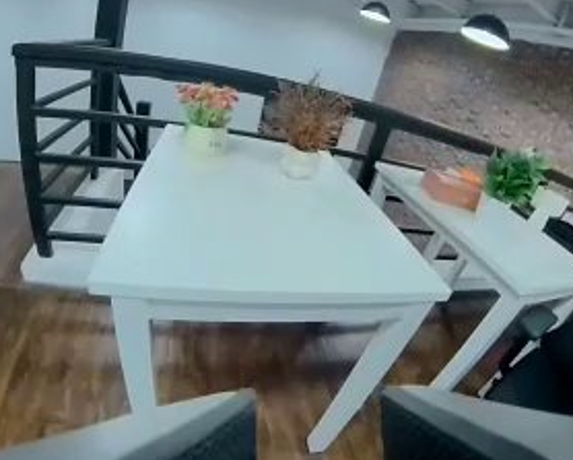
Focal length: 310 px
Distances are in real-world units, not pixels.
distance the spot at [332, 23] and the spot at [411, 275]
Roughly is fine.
250 in
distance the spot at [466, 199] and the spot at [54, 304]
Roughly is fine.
73 in
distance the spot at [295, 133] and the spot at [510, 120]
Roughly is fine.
203 in
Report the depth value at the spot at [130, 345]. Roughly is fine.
20 in
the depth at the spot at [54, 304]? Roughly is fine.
50 in
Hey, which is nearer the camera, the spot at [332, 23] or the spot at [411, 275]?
the spot at [411, 275]
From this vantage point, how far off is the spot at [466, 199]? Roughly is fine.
44 in
